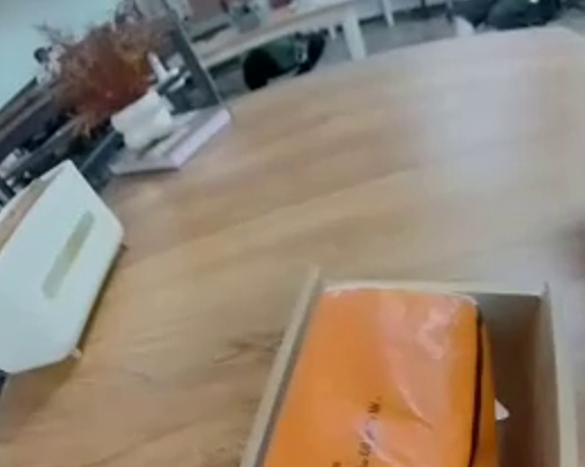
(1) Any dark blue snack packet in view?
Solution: no
